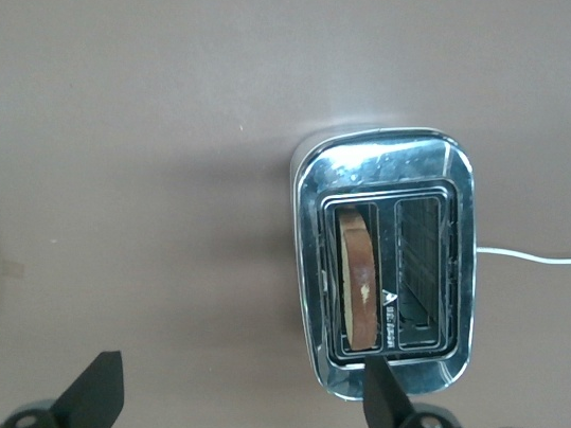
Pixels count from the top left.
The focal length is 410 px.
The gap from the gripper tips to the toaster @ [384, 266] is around 22.1 cm.
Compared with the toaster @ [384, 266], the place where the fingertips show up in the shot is lower.
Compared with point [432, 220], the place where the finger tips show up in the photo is lower.
